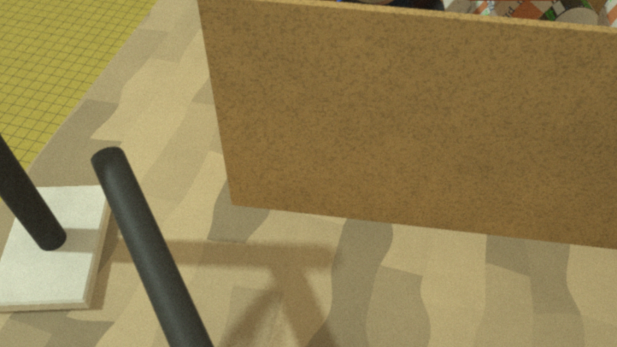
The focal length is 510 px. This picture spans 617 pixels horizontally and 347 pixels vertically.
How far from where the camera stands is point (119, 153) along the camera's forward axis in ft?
1.094

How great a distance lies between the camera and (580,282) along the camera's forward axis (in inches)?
17.28

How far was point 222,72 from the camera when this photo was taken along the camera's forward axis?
13.97 inches

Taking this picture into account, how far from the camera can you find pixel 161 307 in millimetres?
288

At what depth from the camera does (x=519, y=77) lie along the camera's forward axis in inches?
12.88

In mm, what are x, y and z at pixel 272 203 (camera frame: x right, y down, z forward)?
(-33, 28, 472)

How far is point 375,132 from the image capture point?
382 millimetres

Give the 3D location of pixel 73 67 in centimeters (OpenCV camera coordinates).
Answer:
(-77.2, -34.7, 169.1)

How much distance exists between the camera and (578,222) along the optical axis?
1.432 feet

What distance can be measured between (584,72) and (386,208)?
194mm

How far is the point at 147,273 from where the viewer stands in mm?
296

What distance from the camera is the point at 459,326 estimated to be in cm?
41.2

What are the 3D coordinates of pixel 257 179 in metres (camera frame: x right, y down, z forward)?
(-0.044, 0.005, 0.445)

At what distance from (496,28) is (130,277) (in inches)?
13.38

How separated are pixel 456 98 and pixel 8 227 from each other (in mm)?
400

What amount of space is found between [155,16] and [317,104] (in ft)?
1.279
